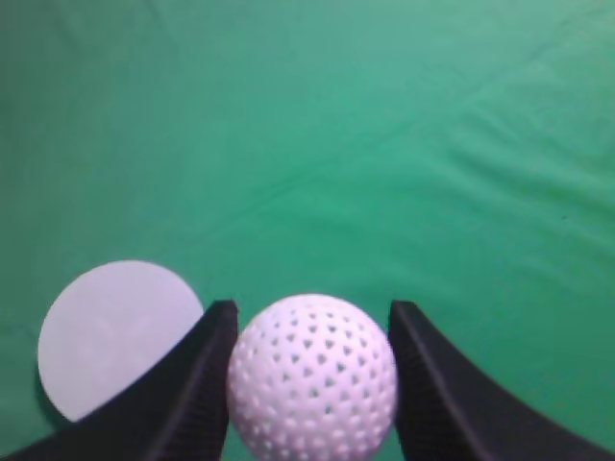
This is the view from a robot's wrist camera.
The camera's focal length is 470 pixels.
The ball seen at 314,377 or the flat white round plate seen at 110,331, farther from camera? Reply in plain English. -> In terms of distance to the camera, between the ball seen at 314,377 and the flat white round plate seen at 110,331 the larger belongs to the flat white round plate.
From this vantage point, how far off is the table seen at 384,144? Reply in plain English. -> From the lens, the table seen at 384,144 is about 13 in away.
camera to pixel 532,358 distance pls
Reply in plain English. -> In camera coordinates, pixel 532,358 has a depth of 12 in.
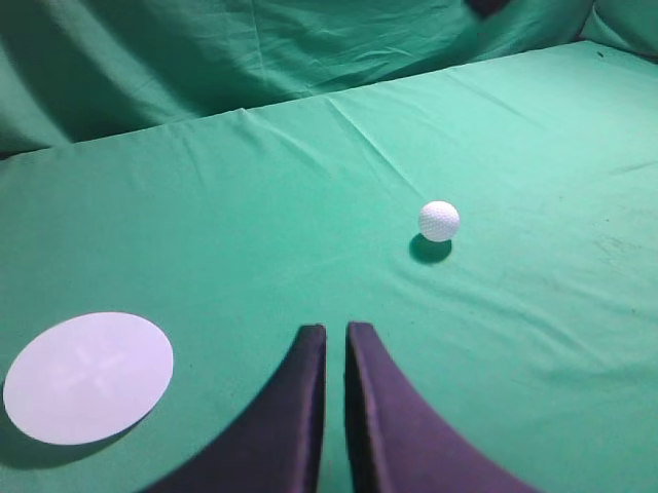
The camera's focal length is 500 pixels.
The flat white plate seen at 90,378 or the ball seen at 440,221, farther from camera? Reply in plain English. -> In terms of distance to the camera, between the flat white plate seen at 90,378 and the ball seen at 440,221 the larger belongs to the ball.
From this vantage point, how far off is pixel 539,20? Reply in plain English. -> From the lens, pixel 539,20 is about 35 in away.
camera to pixel 421,146 distance pls
Reply in plain English. -> In camera coordinates, pixel 421,146 has a depth of 26 in.
